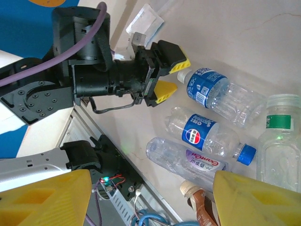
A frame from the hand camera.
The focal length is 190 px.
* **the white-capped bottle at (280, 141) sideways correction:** 16.8 centimeters right.
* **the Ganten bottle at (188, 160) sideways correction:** 6.3 centimeters right.
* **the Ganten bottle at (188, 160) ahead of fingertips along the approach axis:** 17.7 centimeters.
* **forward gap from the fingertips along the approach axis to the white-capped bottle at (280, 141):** 12.9 centimeters.
